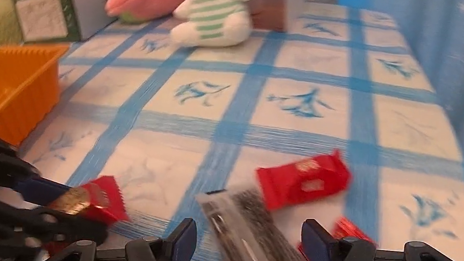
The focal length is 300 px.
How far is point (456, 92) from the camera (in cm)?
52.6
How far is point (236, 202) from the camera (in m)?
0.200
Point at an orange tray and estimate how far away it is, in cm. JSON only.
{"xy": [3, 111], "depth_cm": 23.2}
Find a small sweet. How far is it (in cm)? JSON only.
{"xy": [324, 175], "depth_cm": 20.7}
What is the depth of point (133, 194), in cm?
23.1
